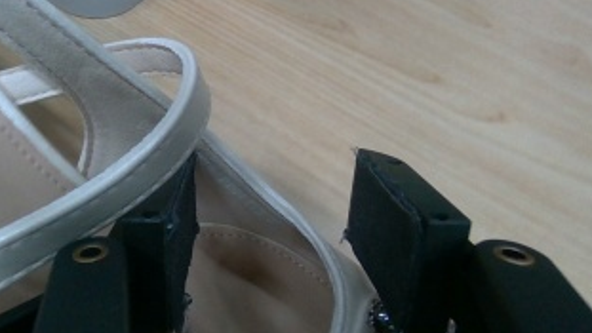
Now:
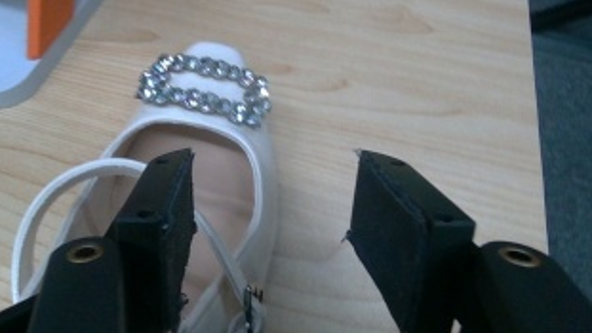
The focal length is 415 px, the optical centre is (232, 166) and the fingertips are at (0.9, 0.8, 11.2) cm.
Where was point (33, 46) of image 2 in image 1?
out of view
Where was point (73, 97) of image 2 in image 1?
[170, 31]
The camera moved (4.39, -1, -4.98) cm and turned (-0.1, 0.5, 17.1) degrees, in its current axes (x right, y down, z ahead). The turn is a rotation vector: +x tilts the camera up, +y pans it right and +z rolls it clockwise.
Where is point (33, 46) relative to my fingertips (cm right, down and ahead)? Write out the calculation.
Match in image 1: out of view, so can't triangulate
Estimated depth ≈ 21.8 cm
Right of the camera ≈ -10.6 cm
Down from the camera ≈ -6.4 cm
Offset = (right, down, depth) − fingertips = (-10.6, -6.4, 21.8) − (0.9, 0.8, 11.2) = (-11.5, -7.2, 10.6) cm
Between the fingers? no
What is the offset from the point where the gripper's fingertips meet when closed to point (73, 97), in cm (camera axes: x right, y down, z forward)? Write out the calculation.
Match in image 1: (170, 31)
Lens distortion: small
Corrected for the turn = (170, 31) rotated by (0.1, -0.5, -17.1) degrees = (129, 55)
Shift in x = 129 − 73 = 56 px
Pixels from centre = 129 − 232 = -103 px
Depth = (focal length × move right − pixels from centre × move ahead) / shift = (415 × 4.39 − (-103) × (-4.98)) / 56 = (1821.85 − 512.94) / 56 = 1308.91 / 56 = 23.4 cm
Right of the camera = (x − centre x) × depth / focal length = (73 − 232) × 23.4 / 415 = -9.0 cm
Down from the camera = (y − centre y) × depth / focal length = (97 − 166) × 23.4 / 415 = -3.9 cm
Offset = (right, down, depth) − fingertips = (-9.0, -3.9, 23.4) − (0.9, 0.8, 11.2) = (-9.9, -4.7, 12.2) cm
Between the fingers? no
